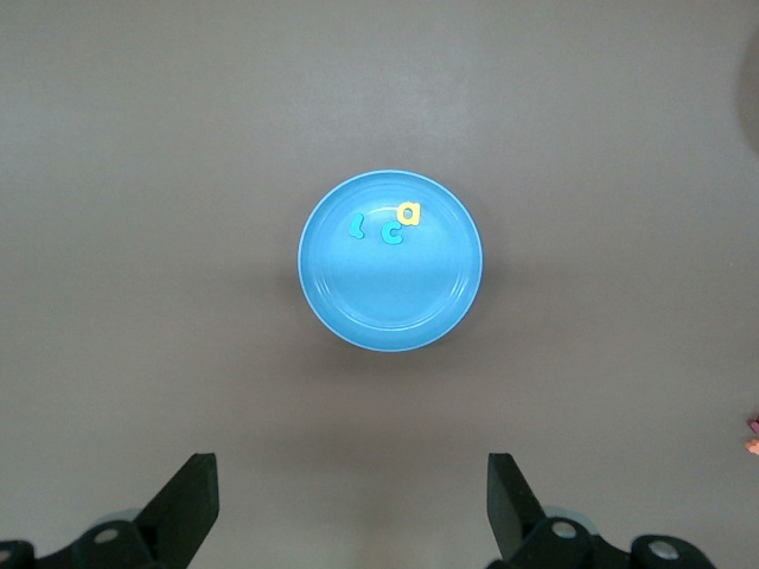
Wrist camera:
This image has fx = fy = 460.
<question>how far is the blue plate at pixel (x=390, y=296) in front of gripper along the direction its pointing
No need to be exact.</question>
<answer>36 cm</answer>
<question>What is the two-direction offset between the gripper axis and the blue plate? No need to be exact.</question>
<answer>2 cm right; 2 cm up</answer>
